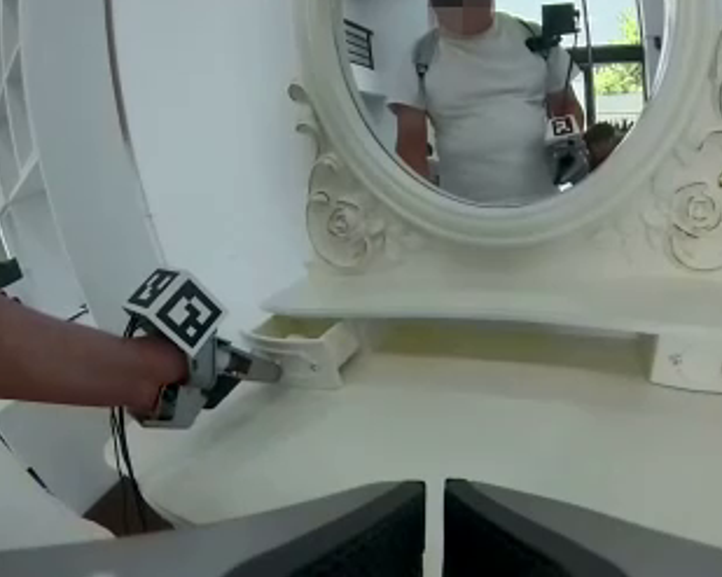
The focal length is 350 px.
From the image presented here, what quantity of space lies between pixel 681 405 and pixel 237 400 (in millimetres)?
605

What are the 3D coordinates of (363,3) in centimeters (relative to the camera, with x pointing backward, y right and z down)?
(-46.3, -1.4, -42.9)

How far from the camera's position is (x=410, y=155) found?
0.505 m

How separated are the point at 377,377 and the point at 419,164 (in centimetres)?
31.6

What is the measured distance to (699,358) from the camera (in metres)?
0.278

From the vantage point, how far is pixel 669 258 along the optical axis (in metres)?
0.353

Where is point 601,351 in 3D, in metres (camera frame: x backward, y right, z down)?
(-0.408, 0.330, 0.085)

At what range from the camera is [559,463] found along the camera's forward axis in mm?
283

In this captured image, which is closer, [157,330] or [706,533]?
[706,533]

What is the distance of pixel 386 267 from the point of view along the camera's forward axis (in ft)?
1.938

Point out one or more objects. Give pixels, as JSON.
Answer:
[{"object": "oval mirror", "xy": [498, 8]}]

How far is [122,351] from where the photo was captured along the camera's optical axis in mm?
338

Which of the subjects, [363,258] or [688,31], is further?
[363,258]

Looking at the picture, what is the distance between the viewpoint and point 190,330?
0.366 m

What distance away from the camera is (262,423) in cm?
46.5

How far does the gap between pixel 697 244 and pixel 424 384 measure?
41.8 centimetres

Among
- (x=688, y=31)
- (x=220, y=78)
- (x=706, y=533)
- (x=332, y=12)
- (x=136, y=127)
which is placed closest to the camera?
(x=706, y=533)

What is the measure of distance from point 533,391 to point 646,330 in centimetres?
15.4
